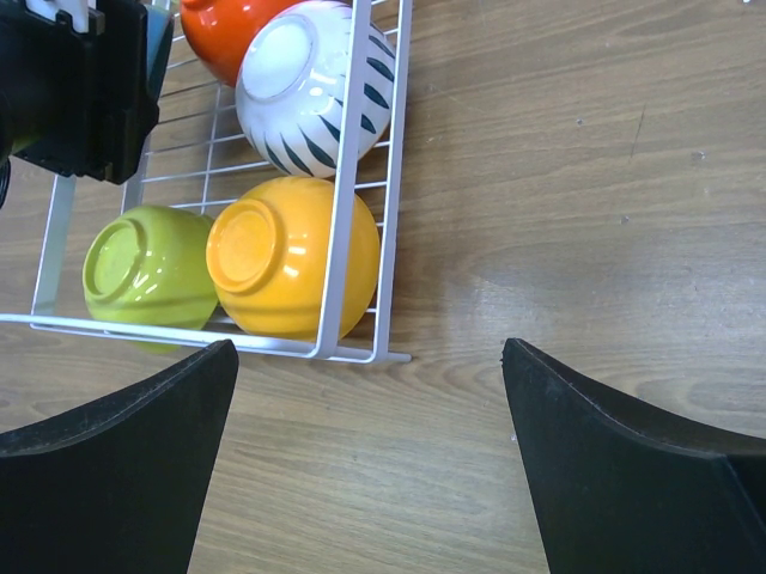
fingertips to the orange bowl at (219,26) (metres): 0.285
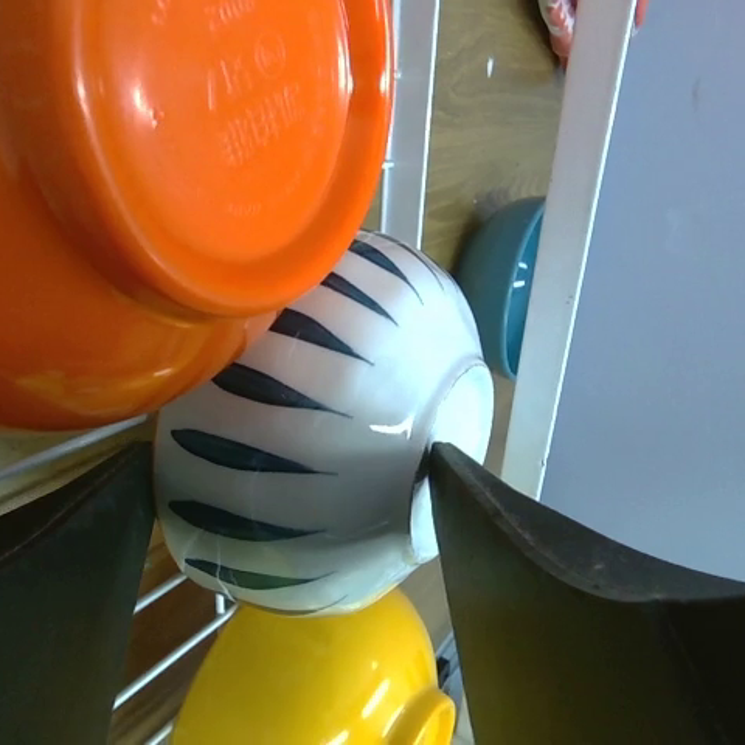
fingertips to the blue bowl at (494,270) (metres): 0.233
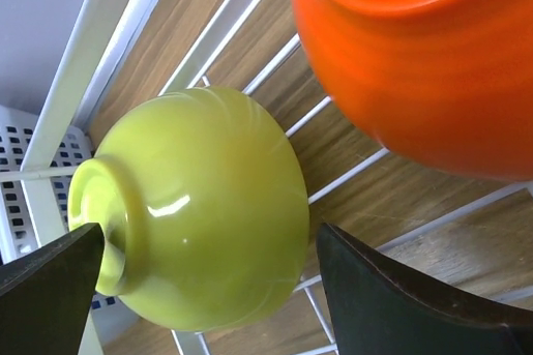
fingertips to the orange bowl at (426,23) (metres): 0.102
